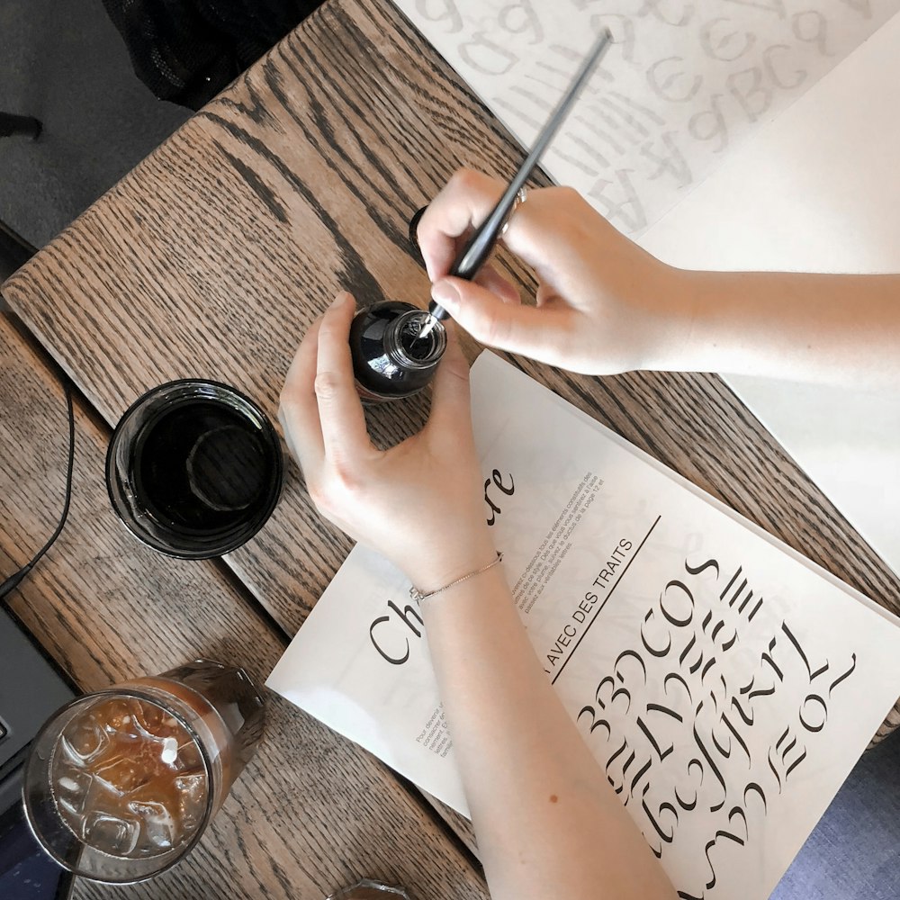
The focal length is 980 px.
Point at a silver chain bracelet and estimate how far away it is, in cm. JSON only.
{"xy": [453, 584], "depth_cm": 45.2}
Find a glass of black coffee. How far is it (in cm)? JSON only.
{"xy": [194, 469], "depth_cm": 47.4}
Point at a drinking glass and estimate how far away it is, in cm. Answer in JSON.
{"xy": [139, 769], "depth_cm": 43.2}
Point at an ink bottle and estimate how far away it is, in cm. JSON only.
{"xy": [393, 350], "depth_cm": 41.7}
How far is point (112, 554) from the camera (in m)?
0.469
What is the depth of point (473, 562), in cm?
45.6
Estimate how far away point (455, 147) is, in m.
0.483
